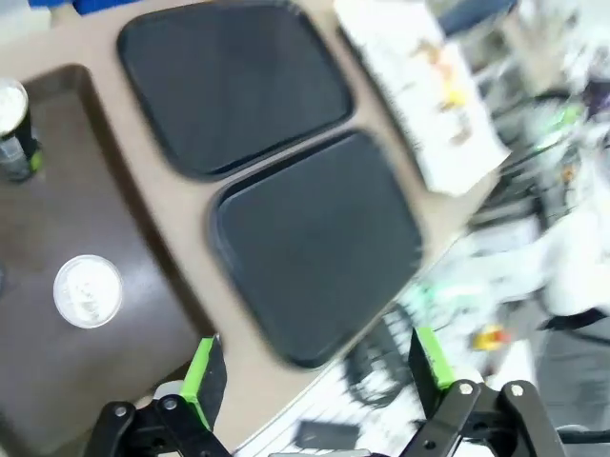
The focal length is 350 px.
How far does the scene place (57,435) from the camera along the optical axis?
243mm

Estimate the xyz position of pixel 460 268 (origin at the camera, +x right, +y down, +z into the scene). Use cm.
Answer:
(41.8, 9.6, 85.8)

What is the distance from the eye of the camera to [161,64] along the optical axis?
387 mm

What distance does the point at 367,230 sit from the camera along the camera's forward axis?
0.530 m

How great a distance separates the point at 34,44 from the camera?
0.293 m

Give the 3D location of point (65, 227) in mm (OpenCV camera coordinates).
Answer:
(-248, -6, 298)

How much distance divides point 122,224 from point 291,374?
0.892ft

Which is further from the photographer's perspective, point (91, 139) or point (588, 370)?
point (588, 370)

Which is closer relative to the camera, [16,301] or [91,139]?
[16,301]

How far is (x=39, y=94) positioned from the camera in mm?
290

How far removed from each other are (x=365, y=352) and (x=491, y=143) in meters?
0.605

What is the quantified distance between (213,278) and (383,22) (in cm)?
59.9

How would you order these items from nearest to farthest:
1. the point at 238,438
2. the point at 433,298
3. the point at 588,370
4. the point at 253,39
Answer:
the point at 238,438
the point at 253,39
the point at 433,298
the point at 588,370

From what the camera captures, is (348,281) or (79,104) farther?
(348,281)

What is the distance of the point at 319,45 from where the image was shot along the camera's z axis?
0.548 meters

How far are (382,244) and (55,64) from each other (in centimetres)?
54.1

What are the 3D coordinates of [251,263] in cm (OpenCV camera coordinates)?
(-6.5, 3.7, 41.3)

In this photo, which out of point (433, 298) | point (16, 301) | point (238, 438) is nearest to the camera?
point (16, 301)

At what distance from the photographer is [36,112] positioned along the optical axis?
11.46 inches

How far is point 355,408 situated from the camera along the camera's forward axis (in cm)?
64.1

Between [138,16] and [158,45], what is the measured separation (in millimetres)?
61

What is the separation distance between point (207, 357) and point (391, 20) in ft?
2.442

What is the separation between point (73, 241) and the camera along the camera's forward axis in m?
0.301
